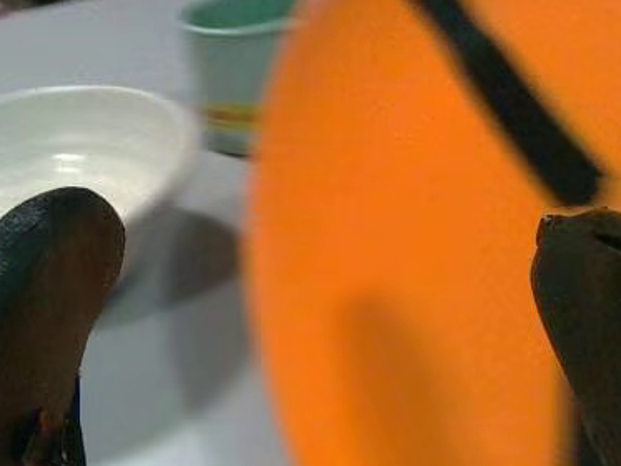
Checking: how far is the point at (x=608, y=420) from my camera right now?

Approximately 8.7 centimetres

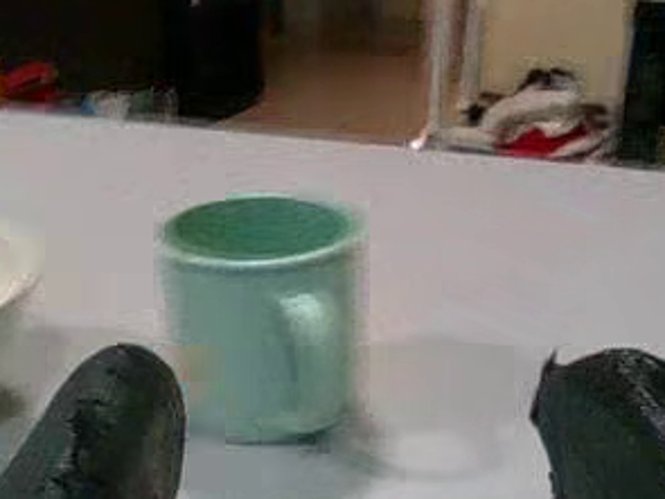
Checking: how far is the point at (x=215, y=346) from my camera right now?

Approximately 34.8 centimetres

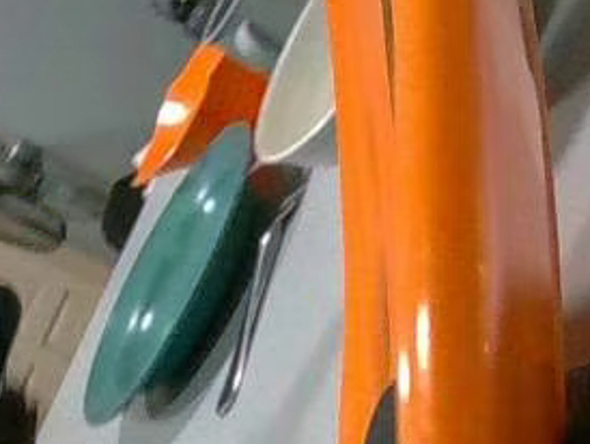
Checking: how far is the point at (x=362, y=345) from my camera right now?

Approximately 19.6 centimetres

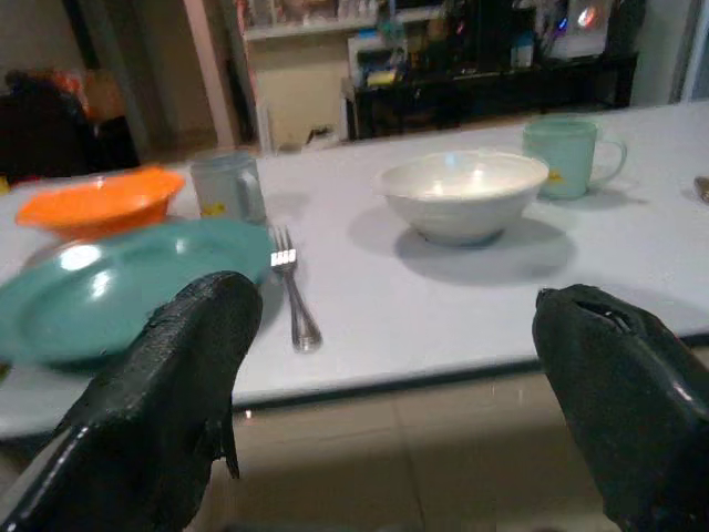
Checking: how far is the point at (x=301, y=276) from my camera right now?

Approximately 38.6 centimetres

